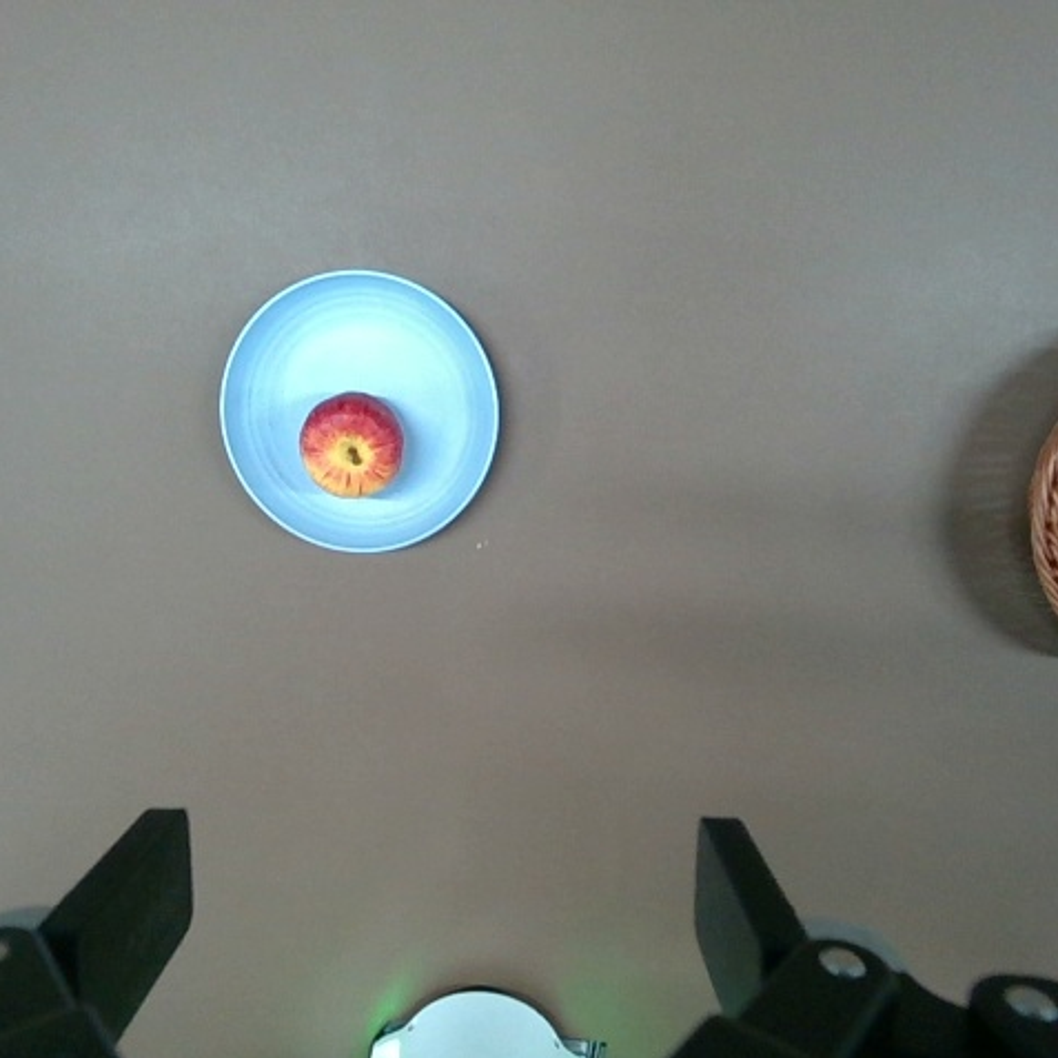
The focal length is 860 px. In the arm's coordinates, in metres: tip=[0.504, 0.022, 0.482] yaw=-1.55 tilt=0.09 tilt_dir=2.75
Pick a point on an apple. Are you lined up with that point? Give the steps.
Apple: at (351, 433)
Spot straight below the gripper: (510, 512)
Error right in the picture ≈ -0.104 m
Error up in the picture ≈ 0.064 m
Picture right, in the arm's axes = (cos(yaw), sin(yaw)) = (cos(-1.55), sin(-1.55)) = (0.021, -1.000)
Picture up, in the arm's axes = (-sin(yaw), cos(yaw)) = (1.000, 0.021)
Move = error right × picture right + error up × picture up = -0.104 × (0.021, -1.000) + 0.064 × (1.000, 0.021) = (0.062, 0.105) m
Target = tip + move = (0.504, 0.022) + (0.062, 0.105) = (0.566, 0.127) m
Distance to move = √(0.062² + 0.105²) = 0.122 m
Lined up (within 0.02 m)? 0.122 ≥ 0.02, so no
